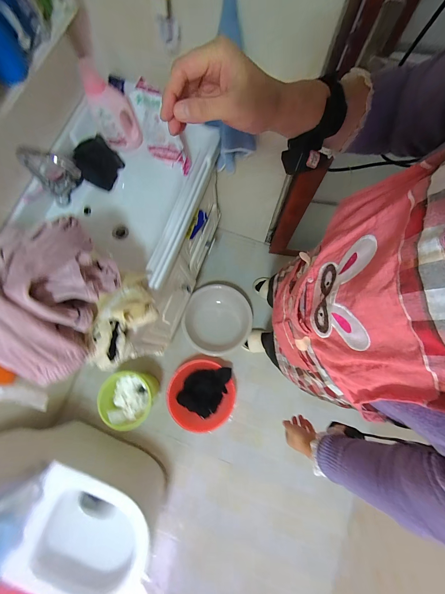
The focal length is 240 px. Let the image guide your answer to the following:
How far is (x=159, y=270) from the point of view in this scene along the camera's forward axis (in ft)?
2.437

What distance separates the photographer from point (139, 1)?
1.862 ft

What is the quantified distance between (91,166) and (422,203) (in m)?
0.995

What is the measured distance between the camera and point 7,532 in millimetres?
765

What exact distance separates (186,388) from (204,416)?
0.165 metres

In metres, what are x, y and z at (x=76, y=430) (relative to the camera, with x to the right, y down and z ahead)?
(-0.716, 0.651, 1.187)

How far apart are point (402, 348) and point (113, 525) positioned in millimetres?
1368

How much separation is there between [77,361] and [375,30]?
0.870m

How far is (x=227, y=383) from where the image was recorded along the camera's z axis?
1340 millimetres

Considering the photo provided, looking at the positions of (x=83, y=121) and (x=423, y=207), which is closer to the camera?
(x=423, y=207)

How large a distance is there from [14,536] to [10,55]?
4.404 feet

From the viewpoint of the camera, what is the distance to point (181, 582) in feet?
3.951

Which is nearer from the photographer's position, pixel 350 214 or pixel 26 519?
pixel 350 214

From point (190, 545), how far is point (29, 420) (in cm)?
100.5

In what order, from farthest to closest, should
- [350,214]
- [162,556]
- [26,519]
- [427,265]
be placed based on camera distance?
[162,556] → [26,519] → [350,214] → [427,265]

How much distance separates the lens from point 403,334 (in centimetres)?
19.6

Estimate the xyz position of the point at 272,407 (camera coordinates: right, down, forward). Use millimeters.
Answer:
(276, 617, 1354)

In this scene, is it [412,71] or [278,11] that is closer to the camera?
[412,71]

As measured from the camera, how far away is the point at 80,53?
0.710 metres

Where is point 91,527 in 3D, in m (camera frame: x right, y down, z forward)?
(-0.532, 0.936, 0.986)

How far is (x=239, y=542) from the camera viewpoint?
1.215 metres

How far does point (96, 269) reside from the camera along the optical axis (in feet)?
1.931

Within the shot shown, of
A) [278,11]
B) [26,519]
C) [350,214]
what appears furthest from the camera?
[26,519]
